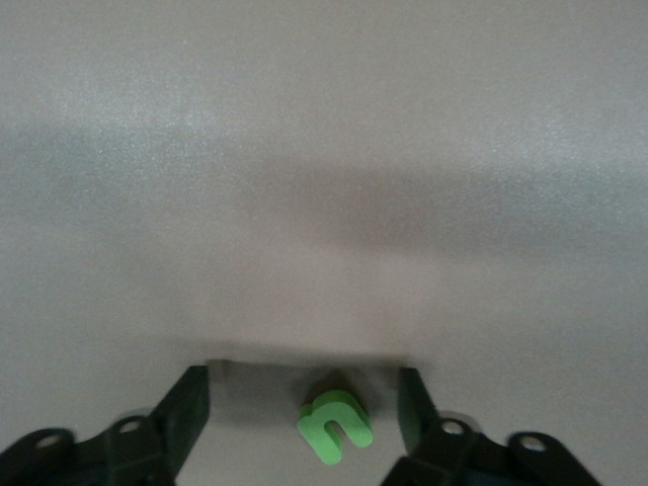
quick q: pixel (467, 190) under 7.4 centimetres from the cam? Answer: No
Estimate how far from the lens pixel (362, 189) is. Answer: 13.9 centimetres
Estimate the distance from the camera to pixel (174, 397). Answer: 12.8 centimetres
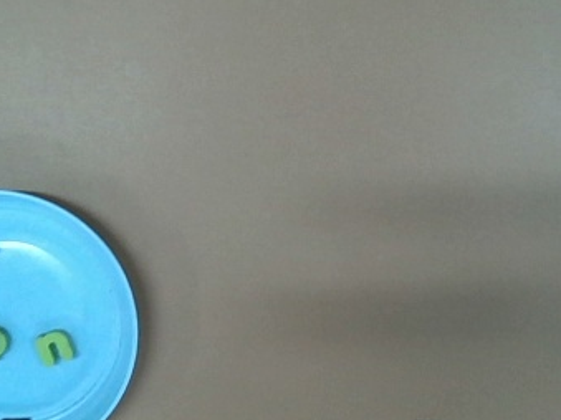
quick q: pixel (156, 265) under 20 centimetres from the cam? Answer: No
Estimate how far from the lens pixel (143, 374) is. Answer: 47.7 centimetres
Estimate the distance from the camera to pixel (187, 339). Answer: 47.6 centimetres
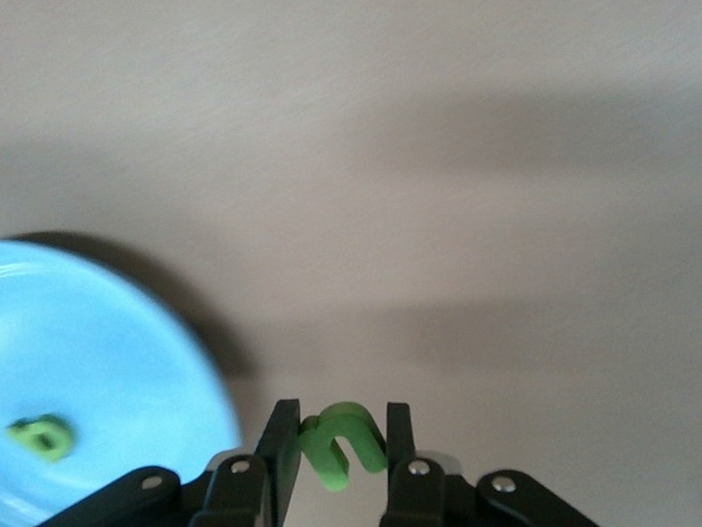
quick q: pixel (435, 283) under 10 centimetres from the cam? Answer: No
Estimate how far from the lens pixel (533, 95) is. Answer: 19.4 centimetres
Estimate the distance from the camera to pixel (591, 410). Answer: 23.2 centimetres
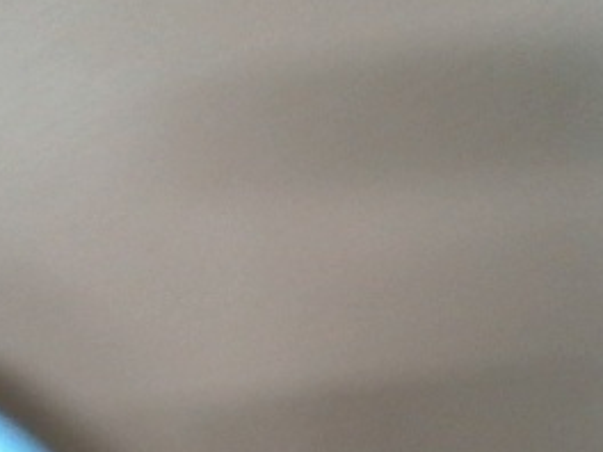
quick q: pixel (394, 421) under 12 centimetres from the cam? Answer: No
Estimate how far from the lens pixel (126, 265) is. Answer: 24.6 centimetres
Estimate the distance from the camera to pixel (272, 69). Answer: 24.1 centimetres
